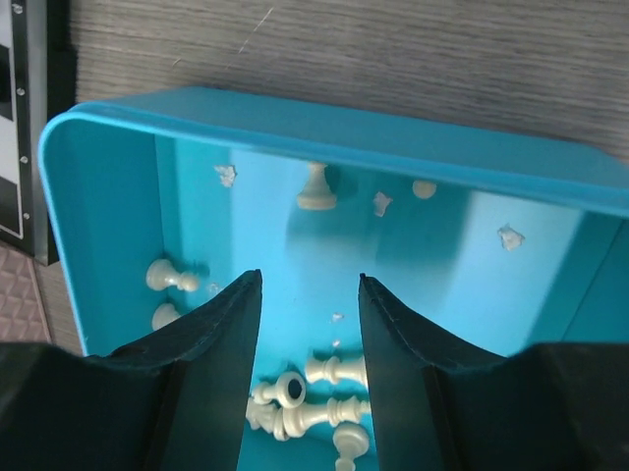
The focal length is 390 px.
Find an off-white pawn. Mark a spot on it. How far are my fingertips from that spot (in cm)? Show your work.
Where the fingertips would meet: at (308, 281), depth ≈ 14.9 cm
Off-white pawn: at (330, 370), depth ≈ 18.3 cm
Forward = object depth - fingertip depth = 18.3 - 14.9 = 3.4 cm
Right of the fingertips ≈ 1.0 cm
Down from the fingertips ≈ 4.7 cm
Distance = √(forward² + right² + down²) = √(3.4² + 1.0² + 4.7²) = 5.9 cm
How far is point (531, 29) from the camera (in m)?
0.117
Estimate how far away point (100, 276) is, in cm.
15.2
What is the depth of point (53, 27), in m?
0.150
